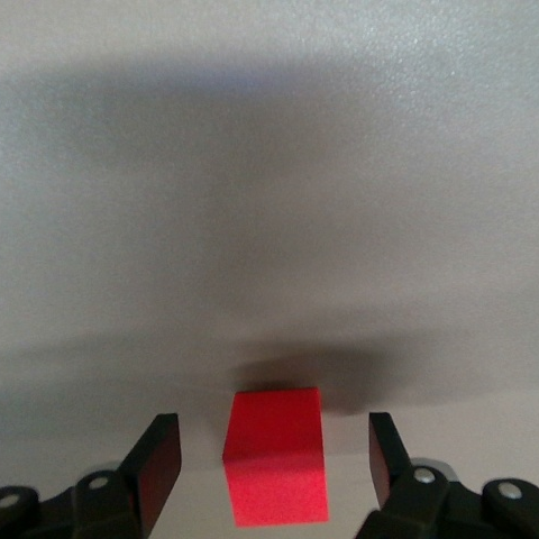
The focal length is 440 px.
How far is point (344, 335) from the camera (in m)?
0.168
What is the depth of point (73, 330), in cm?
16.7
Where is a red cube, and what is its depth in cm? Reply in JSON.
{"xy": [274, 471], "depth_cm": 15.0}
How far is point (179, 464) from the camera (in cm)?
15.4
